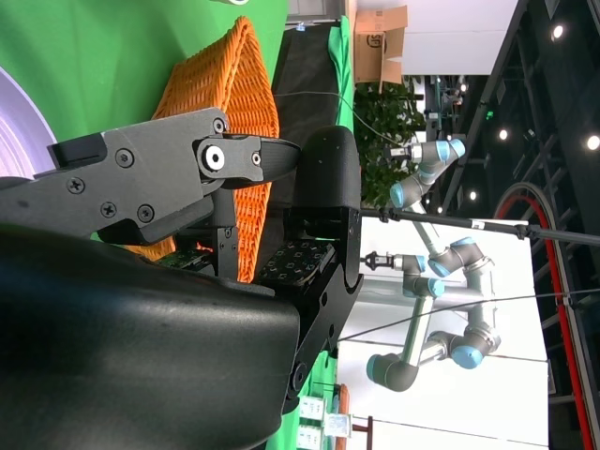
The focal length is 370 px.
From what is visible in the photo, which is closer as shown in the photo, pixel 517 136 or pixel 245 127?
pixel 245 127

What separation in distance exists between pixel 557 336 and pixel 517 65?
383.7cm

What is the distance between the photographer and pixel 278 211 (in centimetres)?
102.1

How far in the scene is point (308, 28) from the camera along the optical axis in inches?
52.14

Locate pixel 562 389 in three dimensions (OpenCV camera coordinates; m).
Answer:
(3.278, 2.100, 4.566)

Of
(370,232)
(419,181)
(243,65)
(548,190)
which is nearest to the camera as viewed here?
(243,65)

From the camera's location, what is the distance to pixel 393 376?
1.443m

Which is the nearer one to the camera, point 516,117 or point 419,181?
point 419,181

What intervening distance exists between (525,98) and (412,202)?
4.793 m

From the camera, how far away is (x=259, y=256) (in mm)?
979

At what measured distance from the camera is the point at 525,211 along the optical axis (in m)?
5.642

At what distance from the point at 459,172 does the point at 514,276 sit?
490.0cm

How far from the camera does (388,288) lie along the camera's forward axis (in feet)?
5.854

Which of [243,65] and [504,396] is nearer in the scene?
[243,65]

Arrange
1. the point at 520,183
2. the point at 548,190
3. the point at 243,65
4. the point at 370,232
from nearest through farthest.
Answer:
the point at 243,65
the point at 370,232
the point at 548,190
the point at 520,183

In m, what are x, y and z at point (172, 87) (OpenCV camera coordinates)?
(-0.137, -0.141, 0.373)

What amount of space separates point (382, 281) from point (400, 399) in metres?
0.691

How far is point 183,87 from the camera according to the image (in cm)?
36.2

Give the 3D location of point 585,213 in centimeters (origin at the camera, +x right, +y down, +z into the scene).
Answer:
(306.4, -11.8, 392.6)

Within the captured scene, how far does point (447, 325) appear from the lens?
5.927 feet

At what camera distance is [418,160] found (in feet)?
4.531

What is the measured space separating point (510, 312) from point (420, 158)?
117.3 centimetres

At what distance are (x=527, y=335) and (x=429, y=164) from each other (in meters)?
1.181
